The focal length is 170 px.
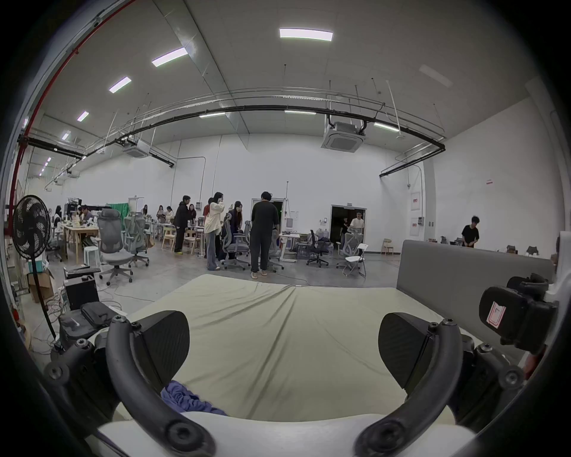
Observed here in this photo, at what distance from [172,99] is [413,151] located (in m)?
9.815

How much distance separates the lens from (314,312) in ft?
3.326

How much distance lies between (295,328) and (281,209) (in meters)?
6.511

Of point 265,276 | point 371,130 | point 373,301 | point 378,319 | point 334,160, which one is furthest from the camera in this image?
point 334,160

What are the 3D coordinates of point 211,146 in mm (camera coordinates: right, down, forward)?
(-3587, -4048, 7118)

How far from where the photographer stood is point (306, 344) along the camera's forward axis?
2.242 feet

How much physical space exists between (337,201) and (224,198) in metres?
4.954

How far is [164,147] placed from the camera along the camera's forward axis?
7025mm

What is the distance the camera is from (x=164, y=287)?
6.781 ft

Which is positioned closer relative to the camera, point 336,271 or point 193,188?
point 336,271

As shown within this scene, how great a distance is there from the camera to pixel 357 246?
3.913m

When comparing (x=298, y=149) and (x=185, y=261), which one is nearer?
(x=185, y=261)

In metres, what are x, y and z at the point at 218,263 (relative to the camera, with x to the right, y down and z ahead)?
(-1.686, 0.858, 4.007)

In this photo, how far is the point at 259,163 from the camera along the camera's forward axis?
7121 mm

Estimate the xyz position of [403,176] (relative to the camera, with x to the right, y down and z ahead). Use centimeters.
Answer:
(583.1, -264.1, 685.3)

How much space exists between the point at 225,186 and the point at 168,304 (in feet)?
23.124

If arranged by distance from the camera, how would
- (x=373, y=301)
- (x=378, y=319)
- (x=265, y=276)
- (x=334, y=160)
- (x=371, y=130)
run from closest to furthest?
(x=378, y=319)
(x=373, y=301)
(x=265, y=276)
(x=371, y=130)
(x=334, y=160)

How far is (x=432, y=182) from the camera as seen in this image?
553.5cm

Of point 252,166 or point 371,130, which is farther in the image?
point 252,166

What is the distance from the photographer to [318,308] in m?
1.059

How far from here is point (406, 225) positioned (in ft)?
22.679

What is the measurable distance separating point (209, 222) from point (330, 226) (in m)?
5.141

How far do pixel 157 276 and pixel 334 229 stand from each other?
21.538ft
